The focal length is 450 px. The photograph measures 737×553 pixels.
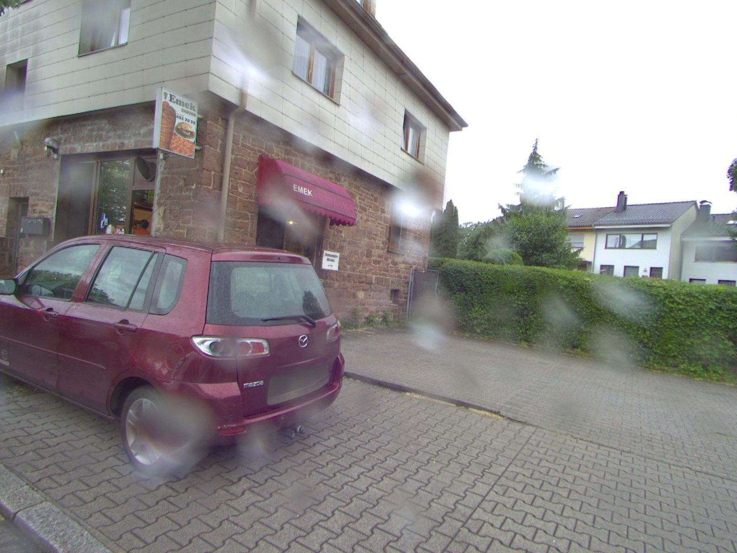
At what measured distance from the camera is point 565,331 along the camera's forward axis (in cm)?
1158

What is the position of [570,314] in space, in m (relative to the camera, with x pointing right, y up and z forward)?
(5.25, -0.94, 11.54)

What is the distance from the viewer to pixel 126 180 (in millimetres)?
10603

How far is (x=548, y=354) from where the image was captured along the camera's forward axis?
438 inches

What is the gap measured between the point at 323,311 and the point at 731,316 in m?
10.6

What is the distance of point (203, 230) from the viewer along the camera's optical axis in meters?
7.65

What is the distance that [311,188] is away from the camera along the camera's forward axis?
885 cm

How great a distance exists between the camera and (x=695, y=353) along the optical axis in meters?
10.1

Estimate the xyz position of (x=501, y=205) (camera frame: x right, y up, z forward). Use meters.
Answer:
(8.24, 4.20, 27.84)

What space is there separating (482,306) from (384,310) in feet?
9.11

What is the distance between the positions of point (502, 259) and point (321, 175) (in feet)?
28.1

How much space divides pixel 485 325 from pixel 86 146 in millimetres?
10243

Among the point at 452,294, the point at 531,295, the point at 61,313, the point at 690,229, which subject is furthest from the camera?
the point at 690,229

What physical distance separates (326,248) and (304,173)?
2.09 metres

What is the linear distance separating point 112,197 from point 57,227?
1.60 m

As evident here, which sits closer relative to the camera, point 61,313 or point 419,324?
point 61,313

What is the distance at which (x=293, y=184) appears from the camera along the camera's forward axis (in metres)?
8.37

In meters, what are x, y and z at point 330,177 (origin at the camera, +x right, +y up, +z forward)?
(-0.87, 2.18, 10.53)

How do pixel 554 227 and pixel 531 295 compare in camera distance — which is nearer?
pixel 531 295

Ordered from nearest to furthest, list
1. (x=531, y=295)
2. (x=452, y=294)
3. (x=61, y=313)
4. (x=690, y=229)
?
(x=61, y=313) → (x=531, y=295) → (x=452, y=294) → (x=690, y=229)

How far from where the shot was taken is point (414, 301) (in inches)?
550

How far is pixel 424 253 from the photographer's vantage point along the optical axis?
15.2 m

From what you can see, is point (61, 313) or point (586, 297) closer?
point (61, 313)
